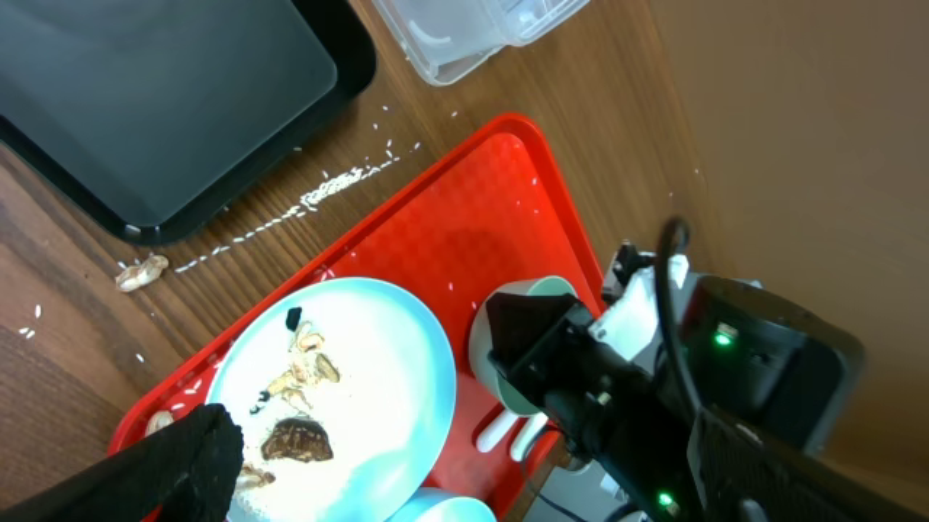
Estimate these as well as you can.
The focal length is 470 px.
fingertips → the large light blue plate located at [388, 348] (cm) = 26
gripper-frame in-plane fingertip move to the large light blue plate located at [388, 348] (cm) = 6 to the left, 14 down
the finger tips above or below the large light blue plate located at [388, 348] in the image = below
